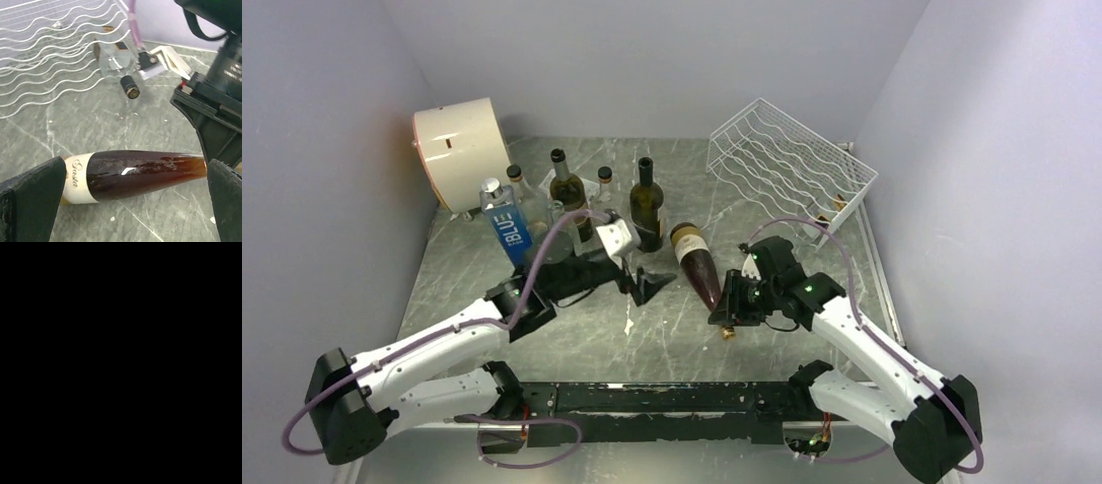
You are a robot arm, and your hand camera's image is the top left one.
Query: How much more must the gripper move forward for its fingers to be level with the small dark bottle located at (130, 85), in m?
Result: approximately 0.311 metres
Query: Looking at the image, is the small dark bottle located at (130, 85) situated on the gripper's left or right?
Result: left
